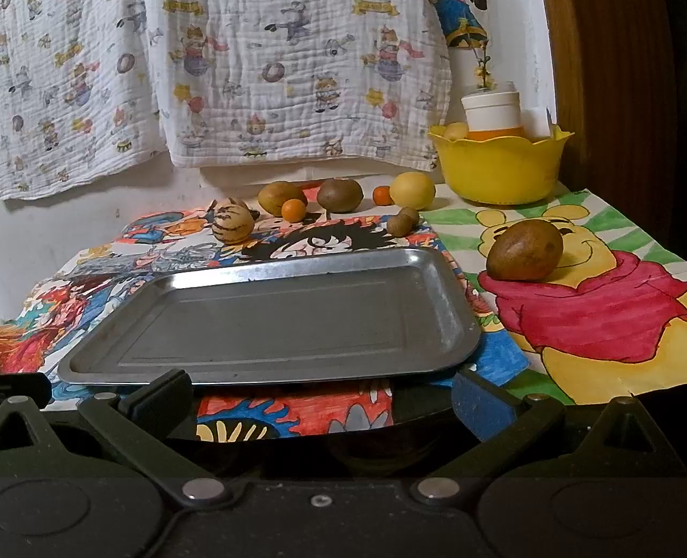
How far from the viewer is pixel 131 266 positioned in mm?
485

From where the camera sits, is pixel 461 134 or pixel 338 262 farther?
pixel 461 134

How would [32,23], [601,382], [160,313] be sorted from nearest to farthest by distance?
1. [601,382]
2. [160,313]
3. [32,23]

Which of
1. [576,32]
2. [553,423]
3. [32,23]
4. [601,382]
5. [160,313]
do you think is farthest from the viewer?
[32,23]

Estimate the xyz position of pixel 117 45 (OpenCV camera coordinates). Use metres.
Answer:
(-0.383, -0.405, 0.524)

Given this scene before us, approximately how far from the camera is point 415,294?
0.327 metres

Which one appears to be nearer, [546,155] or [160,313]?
[160,313]

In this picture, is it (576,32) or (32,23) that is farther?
(32,23)

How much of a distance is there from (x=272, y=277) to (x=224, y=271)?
0.054 m

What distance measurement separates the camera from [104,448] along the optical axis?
2.60 inches

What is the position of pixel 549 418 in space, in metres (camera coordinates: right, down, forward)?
(0.046, 0.031, 0.077)

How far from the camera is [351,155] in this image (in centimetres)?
62.3

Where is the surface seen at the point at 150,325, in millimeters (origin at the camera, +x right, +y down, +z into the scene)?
(-177, 43, 337)

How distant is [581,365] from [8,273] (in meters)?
1.138

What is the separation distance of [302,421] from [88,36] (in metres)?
0.764

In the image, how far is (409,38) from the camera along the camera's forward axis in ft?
1.731

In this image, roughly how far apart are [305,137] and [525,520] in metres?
0.631

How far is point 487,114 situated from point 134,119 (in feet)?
1.848

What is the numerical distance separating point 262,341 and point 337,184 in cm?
33.4

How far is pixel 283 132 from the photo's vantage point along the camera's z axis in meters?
0.610

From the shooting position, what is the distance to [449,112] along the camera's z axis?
1.982 ft

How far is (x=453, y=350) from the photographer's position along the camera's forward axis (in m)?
0.224

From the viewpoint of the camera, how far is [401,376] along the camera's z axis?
0.765 feet
